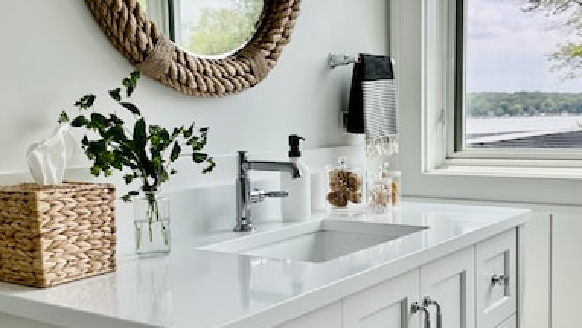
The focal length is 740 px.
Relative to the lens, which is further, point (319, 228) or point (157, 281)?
point (319, 228)

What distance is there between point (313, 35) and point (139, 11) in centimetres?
64

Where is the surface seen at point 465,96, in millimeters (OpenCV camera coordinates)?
(536, -206, 2253)

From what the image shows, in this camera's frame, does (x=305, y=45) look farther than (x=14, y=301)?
Yes

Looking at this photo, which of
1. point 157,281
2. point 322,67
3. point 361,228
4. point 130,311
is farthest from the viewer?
point 322,67

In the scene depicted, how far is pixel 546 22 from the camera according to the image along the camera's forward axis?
2099mm

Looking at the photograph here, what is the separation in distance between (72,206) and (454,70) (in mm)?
1463

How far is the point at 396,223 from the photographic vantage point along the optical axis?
1.60m

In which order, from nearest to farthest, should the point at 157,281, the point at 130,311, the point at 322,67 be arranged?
the point at 130,311
the point at 157,281
the point at 322,67

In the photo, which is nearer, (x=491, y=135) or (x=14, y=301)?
(x=14, y=301)

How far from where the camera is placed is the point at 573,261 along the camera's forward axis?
194 cm

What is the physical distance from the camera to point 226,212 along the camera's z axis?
5.17 ft

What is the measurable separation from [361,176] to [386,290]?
0.61 m

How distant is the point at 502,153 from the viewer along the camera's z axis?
220 cm

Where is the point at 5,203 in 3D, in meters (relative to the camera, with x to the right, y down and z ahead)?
(-0.41, 0.06, 1.07)

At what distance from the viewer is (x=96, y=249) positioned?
1128 millimetres

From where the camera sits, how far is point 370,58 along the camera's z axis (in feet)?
6.54

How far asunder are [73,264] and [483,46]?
1523 millimetres

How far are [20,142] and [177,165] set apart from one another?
1.14 feet

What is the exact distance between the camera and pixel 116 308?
36.8 inches

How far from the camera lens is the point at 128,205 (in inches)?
53.4

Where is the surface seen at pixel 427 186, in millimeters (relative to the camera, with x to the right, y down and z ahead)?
(405, 68, 2173)

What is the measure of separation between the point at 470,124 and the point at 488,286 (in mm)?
770
